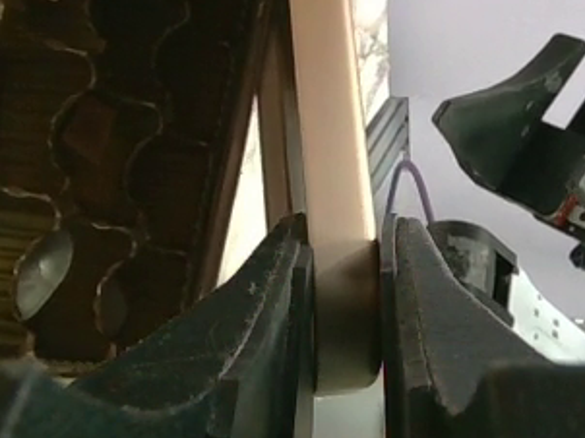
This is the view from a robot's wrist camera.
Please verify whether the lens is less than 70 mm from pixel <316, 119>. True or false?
False
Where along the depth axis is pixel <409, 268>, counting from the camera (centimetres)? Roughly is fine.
~11 cm
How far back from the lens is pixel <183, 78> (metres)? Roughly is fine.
~0.32 m
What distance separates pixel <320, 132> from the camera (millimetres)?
~130 mm
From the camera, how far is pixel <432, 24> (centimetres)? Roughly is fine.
~79 cm
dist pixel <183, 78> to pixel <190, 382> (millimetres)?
~254 mm
